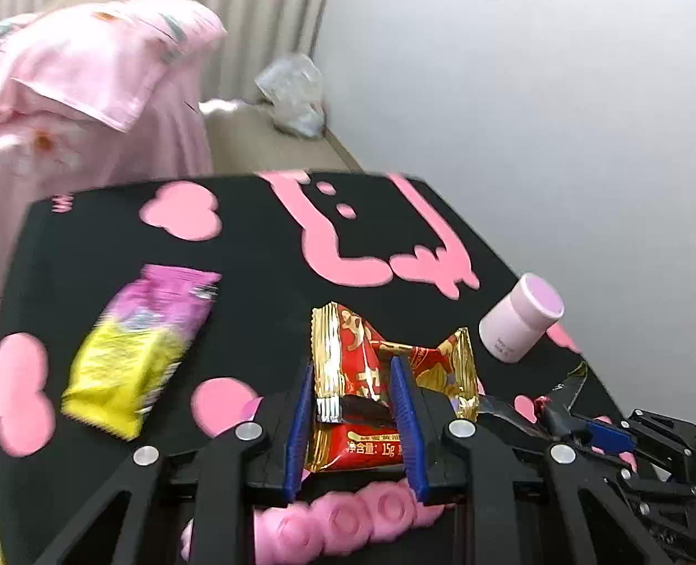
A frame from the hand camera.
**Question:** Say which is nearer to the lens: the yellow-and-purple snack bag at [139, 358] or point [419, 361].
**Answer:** point [419, 361]

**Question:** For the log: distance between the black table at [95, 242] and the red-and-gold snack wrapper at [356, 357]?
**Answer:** 0.248 m

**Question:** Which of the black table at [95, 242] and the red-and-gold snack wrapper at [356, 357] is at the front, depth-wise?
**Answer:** the red-and-gold snack wrapper

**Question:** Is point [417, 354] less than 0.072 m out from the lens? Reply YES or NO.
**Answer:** NO

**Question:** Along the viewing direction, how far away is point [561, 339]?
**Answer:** 0.326 m

